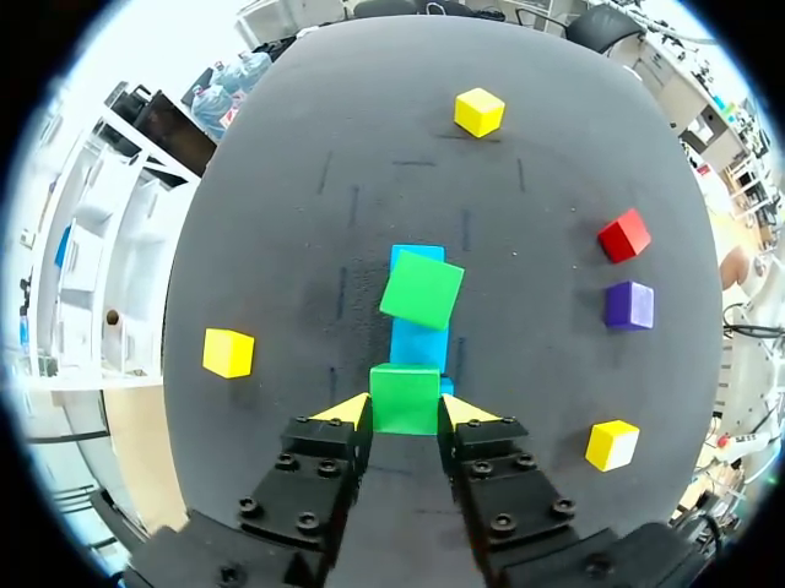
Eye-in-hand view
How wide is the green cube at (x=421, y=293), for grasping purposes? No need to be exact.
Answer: 0.03 m
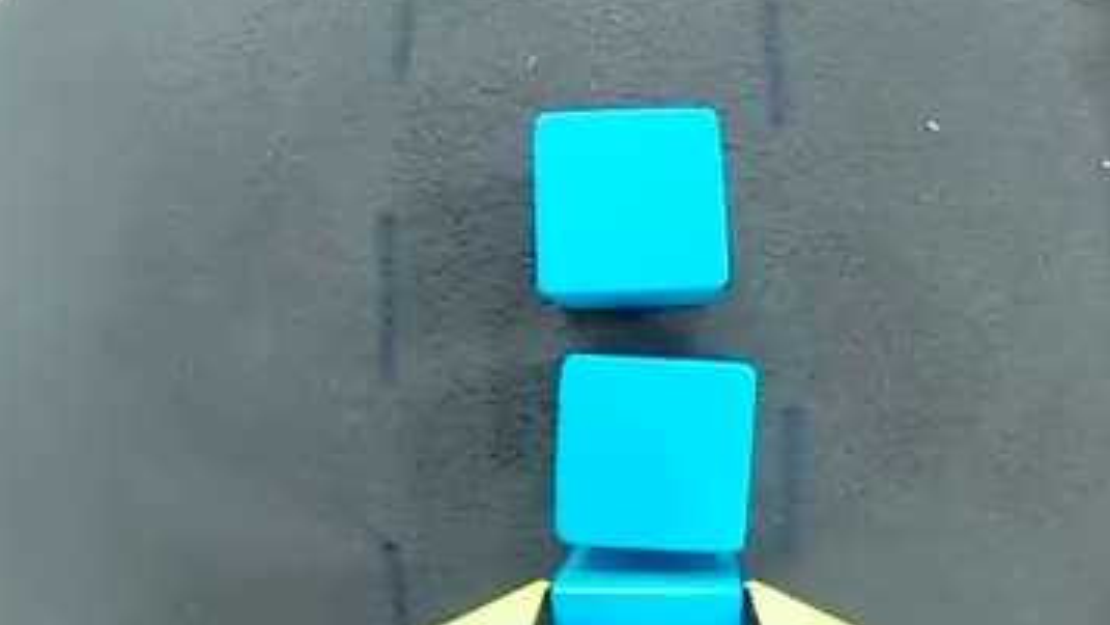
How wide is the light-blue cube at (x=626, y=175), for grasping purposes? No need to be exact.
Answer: 0.03 m
